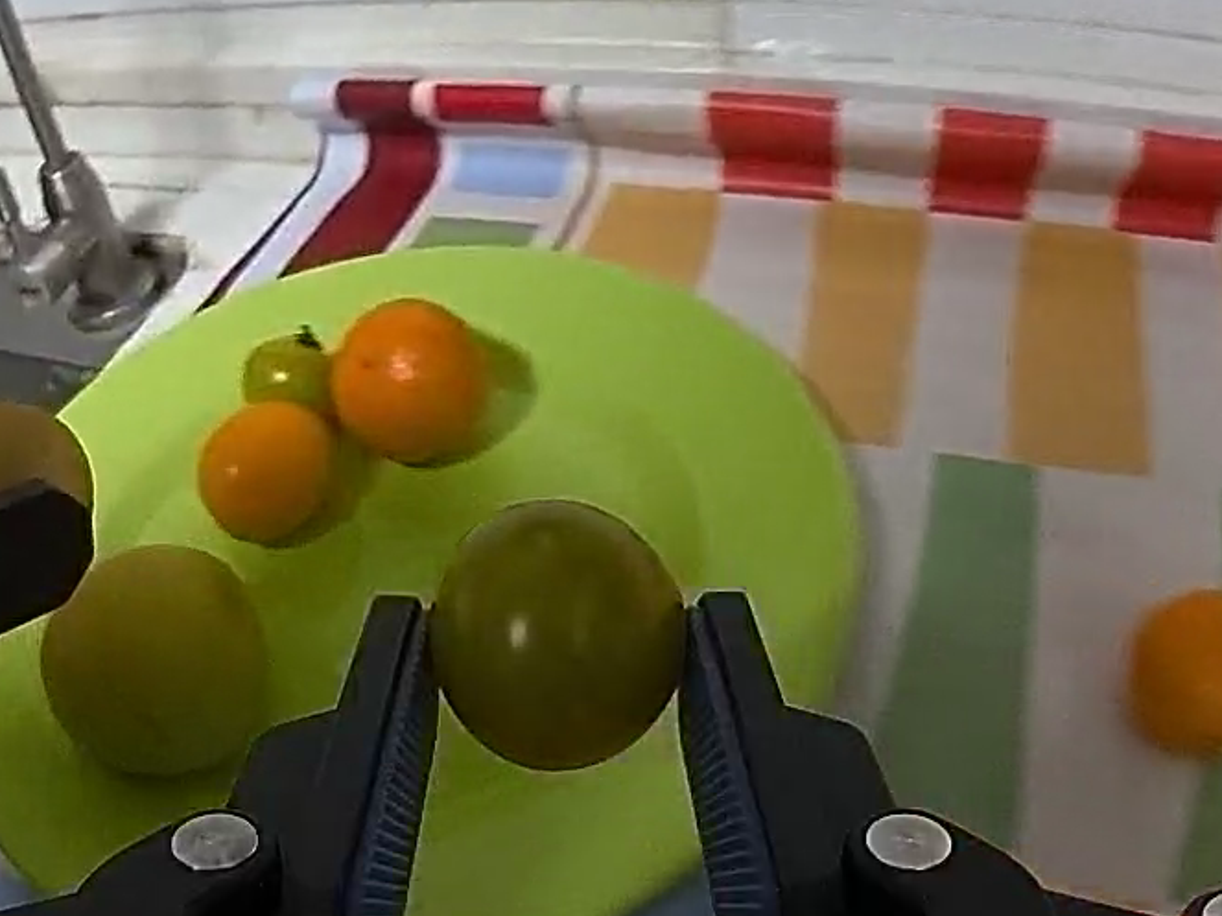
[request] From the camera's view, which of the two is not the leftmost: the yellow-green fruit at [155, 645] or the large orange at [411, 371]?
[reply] The large orange
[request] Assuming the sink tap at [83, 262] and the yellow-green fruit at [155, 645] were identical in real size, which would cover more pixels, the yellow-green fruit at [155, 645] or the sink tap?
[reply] The yellow-green fruit
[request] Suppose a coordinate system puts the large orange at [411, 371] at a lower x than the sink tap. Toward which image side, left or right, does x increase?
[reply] Left
